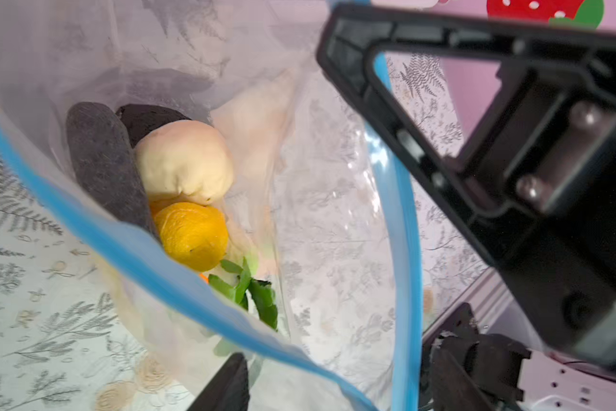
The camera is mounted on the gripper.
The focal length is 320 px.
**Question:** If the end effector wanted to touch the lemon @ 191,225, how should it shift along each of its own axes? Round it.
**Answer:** Left: 11 cm; down: 4 cm; forward: 14 cm

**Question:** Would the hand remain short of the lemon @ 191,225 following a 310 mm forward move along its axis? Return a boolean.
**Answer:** False

